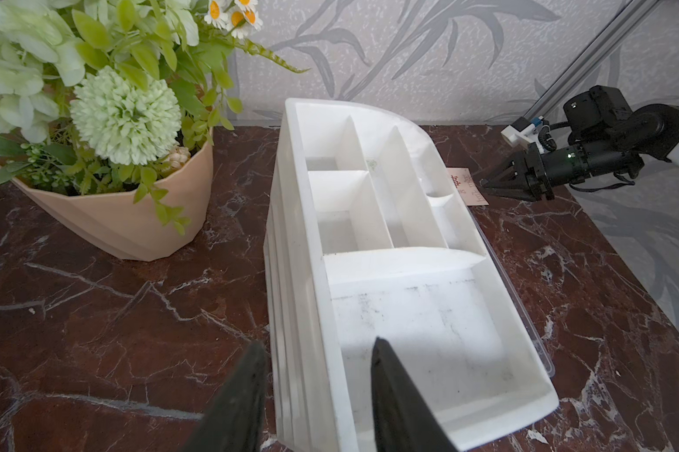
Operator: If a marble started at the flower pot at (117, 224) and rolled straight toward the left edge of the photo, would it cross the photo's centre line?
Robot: no
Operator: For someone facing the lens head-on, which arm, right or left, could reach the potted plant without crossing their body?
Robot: right
